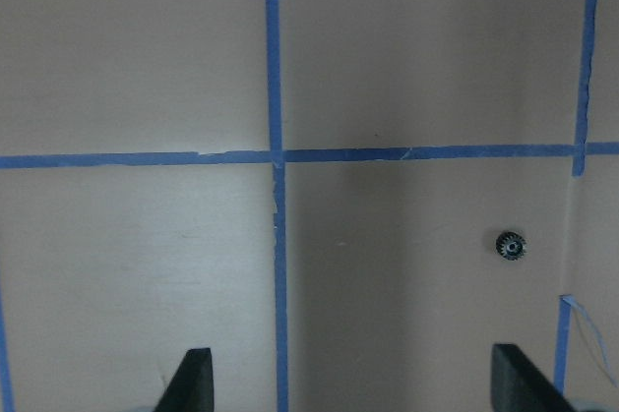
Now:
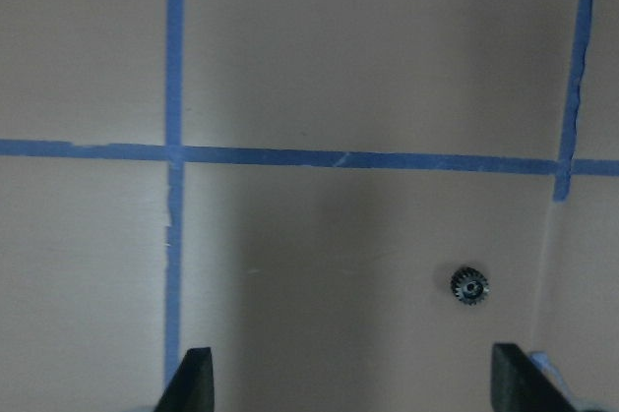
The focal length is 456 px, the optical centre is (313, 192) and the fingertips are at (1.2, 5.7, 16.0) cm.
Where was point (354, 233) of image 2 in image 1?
[419, 210]
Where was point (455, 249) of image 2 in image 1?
[498, 218]
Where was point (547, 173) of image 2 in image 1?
[566, 155]
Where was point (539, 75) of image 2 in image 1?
[556, 79]
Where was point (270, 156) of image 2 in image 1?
[351, 154]
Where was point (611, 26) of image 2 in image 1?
[610, 37]
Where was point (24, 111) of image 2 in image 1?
[161, 130]
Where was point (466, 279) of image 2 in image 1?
[508, 241]
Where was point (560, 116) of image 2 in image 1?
[574, 110]
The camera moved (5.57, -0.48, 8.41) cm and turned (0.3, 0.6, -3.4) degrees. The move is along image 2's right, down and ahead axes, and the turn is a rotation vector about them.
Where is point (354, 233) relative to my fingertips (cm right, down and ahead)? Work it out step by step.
Same point in image 1: (419, 210)
Lens distortion: small
Corrected for the turn = (419, 210) rotated by (-0.3, -0.6, 3.4) degrees = (413, 218)
Disparity in x = 413 - 354 = 59 px
Pixels from centre = 413 - 313 = 100 px
Depth = (focal length * move right - pixels from centre * move ahead) / disparity = (456 * 5.57 - 100 * 8.41) / 59 = (2539.92 - 841) / 59 = 1698.92 / 59 = 28.8 cm
Right of the camera = (x - centre x) * depth / focal length = (354 - 313) * 28.8 / 456 = 2.6 cm
Down from the camera = (y - centre y) * depth / focal length = (233 - 192) * 28.8 / 456 = 2.6 cm
Offset = (right, down, depth) - fingertips = (2.6, 2.6, 28.8) - (1.2, 5.7, 16.0) = (1.4, -3.1, 12.8) cm
Between the fingers? no
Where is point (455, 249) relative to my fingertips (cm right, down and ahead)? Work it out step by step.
Same point in image 1: (498, 218)
Lens distortion: small
Corrected for the turn = (498, 218) rotated by (-0.3, -0.6, 3.4) degrees = (491, 231)
Disparity in x = 491 - 455 = 36 px
Pixels from centre = 491 - 313 = 178 px
Depth = (focal length * move right - pixels from centre * move ahead) / disparity = (456 * 5.57 - 178 * 8.41) / 36 = (2539.92 - 1496.98) / 36 = 1042.94 / 36 = 29.0 cm
Right of the camera = (x - centre x) * depth / focal length = (455 - 313) * 29.0 / 456 = 9.0 cm
Down from the camera = (y - centre y) * depth / focal length = (249 - 192) * 29.0 / 456 = 3.6 cm
Offset = (right, down, depth) - fingertips = (9.0, 3.6, 29.0) - (1.2, 5.7, 16.0) = (7.8, -2.1, 13.0) cm
Between the fingers? no
